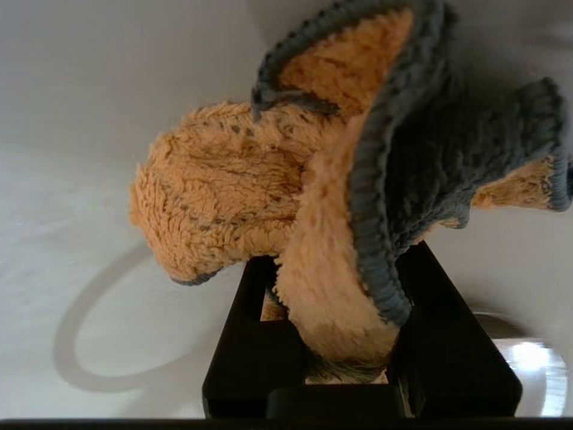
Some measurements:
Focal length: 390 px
1. Depth check: which is nearer the camera, the point at <538, 18> or the point at <74, 146>?
A: the point at <538, 18>
B: the point at <74, 146>
A
2. How much is the distance from the point at <142, 318> to the point at <234, 22>?
A: 4.5 in
B: 7.4 in
A
3. Distance from camera: which is greater, the point at <65, 103> or the point at <175, 380>?
A: the point at <175, 380>
B: the point at <65, 103>
A
4. Range to the point at <17, 87>?
A: 4.7 in
B: 9.4 in
A
5. What depth does the camera see the point at <234, 22> at?
A: 3.9 in
B: 2.1 in
C: 7.4 in
A
6. distance from camera to the point at <142, 318>?
A: 3.6 in
B: 6.1 in
C: 17.8 in
D: 10.4 in
B
7. How far off is the point at <538, 18> from the point at <17, 87>?
A: 3.4 in
B: 5.7 in
B
